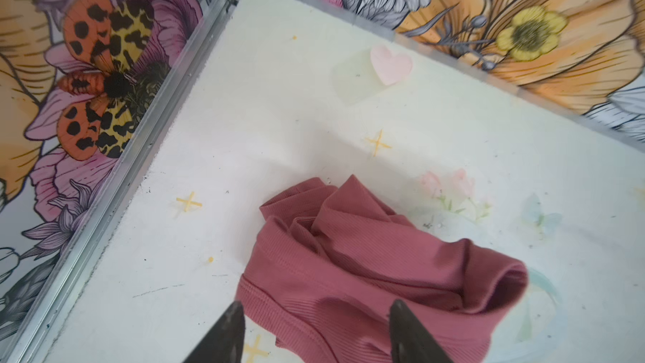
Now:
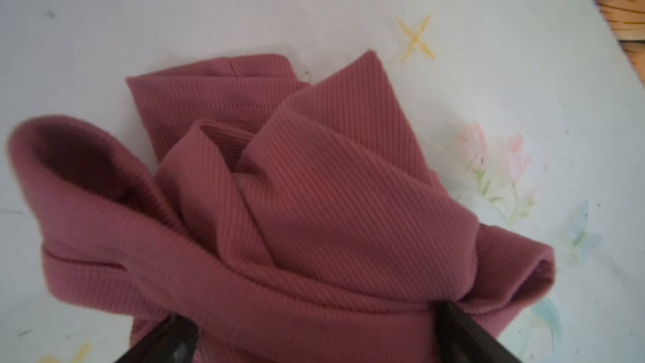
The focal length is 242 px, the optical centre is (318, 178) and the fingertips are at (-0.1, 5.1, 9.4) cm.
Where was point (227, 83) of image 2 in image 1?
[297, 196]
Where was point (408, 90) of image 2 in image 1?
[381, 168]
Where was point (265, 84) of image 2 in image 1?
[312, 192]
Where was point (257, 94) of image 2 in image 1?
[311, 197]
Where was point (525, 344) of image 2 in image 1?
[528, 307]
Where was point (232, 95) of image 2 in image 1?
[301, 201]
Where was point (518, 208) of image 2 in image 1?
[479, 211]
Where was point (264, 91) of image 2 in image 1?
[313, 195]
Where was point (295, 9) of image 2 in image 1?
[316, 152]
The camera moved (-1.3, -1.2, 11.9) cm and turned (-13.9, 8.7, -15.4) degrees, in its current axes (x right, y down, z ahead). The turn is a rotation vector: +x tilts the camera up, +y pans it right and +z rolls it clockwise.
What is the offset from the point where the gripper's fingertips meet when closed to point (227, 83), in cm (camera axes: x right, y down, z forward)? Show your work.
Same point in image 1: (297, 196)
Lens distortion: small, but non-square pixels can throw off triangulation
Depth ≈ 10.3 cm
Right of the camera ≈ -3.9 cm
Down from the camera ≈ -3.8 cm
Offset = (right, down, depth) − fingertips = (-3.9, -3.8, 10.3) − (-0.1, 5.1, 9.4) = (-3.8, -8.9, 0.9) cm
If I closed now, would that point be between the fingertips? no
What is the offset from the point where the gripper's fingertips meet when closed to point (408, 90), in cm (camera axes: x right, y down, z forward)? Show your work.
Same point in image 1: (381, 168)
Lens distortion: small
Without the rotation = (381, 168) rotated by (13.9, -8.7, 15.4) degrees = (353, 122)
Parallax in x = 353 − 408 = -55 px
Pixels from centre = 353 − 318 = 35 px
Depth = (focal length × move right − pixels from centre × move ahead) / parallax = (242 × (-1.3) − 35 × 11.9) / (-55) = (-314.6 − 416.5) / (-55) = -731.1 / (-55) = 13.3 cm
Right of the camera ≈ 4.9 cm
Down from the camera ≈ -4.6 cm
Offset = (right, down, depth) − fingertips = (4.9, -4.6, 13.3) − (-0.1, 5.1, 9.4) = (5.0, -9.7, 3.9) cm
If I closed now, would that point be between the fingertips? no
